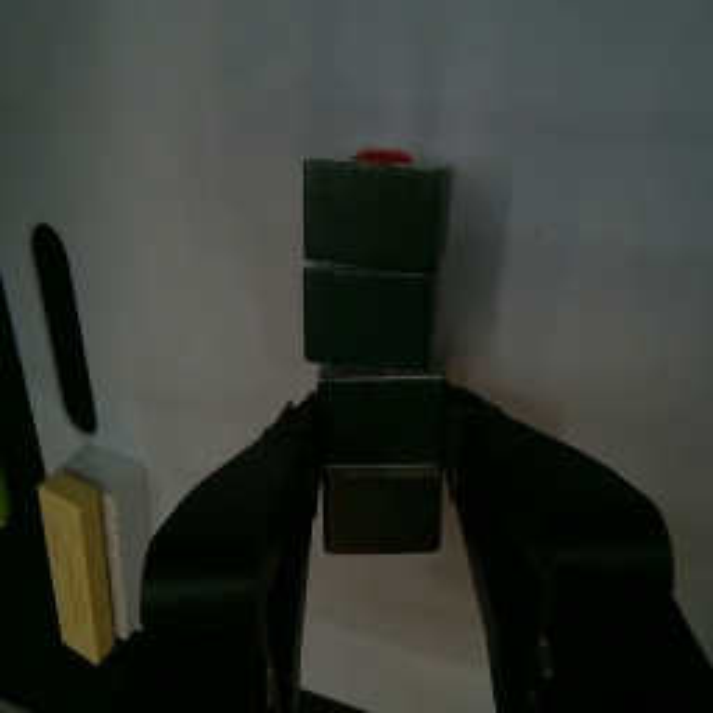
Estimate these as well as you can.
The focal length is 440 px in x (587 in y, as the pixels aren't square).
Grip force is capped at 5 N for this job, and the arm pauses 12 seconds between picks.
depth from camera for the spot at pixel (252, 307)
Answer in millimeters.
The spot at pixel (252, 307) sits about 179 mm away.
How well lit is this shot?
Quite dim and dark
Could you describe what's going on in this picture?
Two black gripper fingers reach in from the bottom around a line of dark, greenish blocks, with a bit of something red showing at the far end. The surface behind them is pale, and a yellow and grey block-like object sits off to the left near a dark slot.
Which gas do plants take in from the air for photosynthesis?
Carbon dioxide
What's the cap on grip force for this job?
5 N
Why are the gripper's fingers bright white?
The gripper's fingers are actually black, not white.
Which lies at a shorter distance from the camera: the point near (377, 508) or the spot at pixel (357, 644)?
Should be the point near (377, 508).
